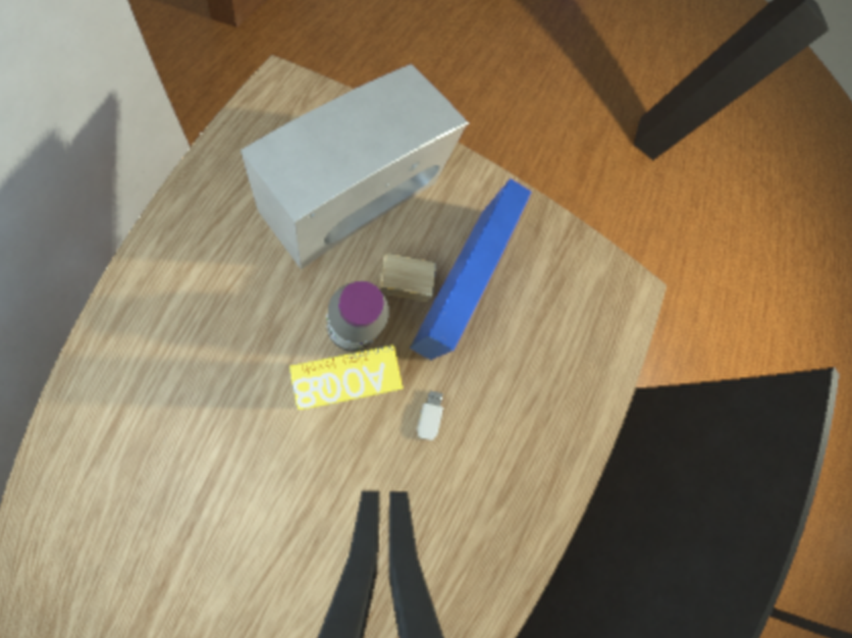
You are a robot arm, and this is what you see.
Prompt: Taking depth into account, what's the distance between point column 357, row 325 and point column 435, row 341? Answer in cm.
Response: 6.2 cm

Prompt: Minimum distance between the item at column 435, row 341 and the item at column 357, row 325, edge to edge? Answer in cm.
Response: 3.1 cm

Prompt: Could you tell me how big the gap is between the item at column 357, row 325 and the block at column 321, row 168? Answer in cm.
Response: 4.6 cm

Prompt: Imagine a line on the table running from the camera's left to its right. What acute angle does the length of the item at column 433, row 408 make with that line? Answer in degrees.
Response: 77 deg

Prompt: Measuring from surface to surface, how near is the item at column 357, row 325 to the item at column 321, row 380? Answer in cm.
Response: 1.4 cm

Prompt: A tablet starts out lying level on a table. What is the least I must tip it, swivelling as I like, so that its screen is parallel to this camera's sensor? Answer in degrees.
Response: 17 deg

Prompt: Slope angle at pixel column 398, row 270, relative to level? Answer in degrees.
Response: 0 deg

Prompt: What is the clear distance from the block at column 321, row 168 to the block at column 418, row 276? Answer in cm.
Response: 3.6 cm

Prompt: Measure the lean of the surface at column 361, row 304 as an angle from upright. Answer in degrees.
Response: 90 deg

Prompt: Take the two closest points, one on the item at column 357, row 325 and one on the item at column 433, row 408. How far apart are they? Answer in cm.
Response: 6.5 cm

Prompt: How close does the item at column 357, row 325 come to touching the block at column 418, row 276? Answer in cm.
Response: 1.5 cm

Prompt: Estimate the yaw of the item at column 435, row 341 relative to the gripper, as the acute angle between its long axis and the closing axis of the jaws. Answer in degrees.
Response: 63 deg

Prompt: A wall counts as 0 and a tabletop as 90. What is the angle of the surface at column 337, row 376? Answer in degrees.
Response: 90 deg

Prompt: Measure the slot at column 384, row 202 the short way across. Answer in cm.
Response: 4.4 cm

